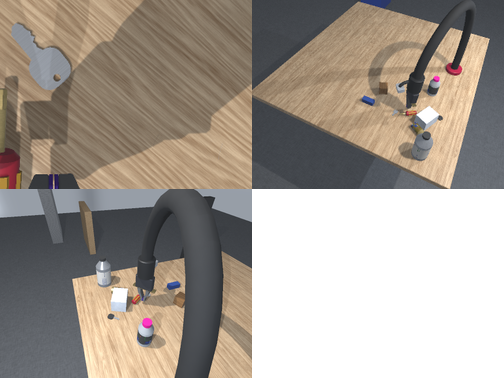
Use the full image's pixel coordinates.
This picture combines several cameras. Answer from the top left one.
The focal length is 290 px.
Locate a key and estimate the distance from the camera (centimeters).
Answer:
(42, 60), 15.0 centimeters

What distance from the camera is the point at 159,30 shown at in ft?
0.56

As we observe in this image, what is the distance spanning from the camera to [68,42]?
6.16 inches

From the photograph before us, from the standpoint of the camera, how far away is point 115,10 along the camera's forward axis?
0.533 ft

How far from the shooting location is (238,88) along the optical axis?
18.5 cm

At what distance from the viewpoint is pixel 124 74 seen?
166 millimetres

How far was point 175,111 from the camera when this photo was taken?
176mm
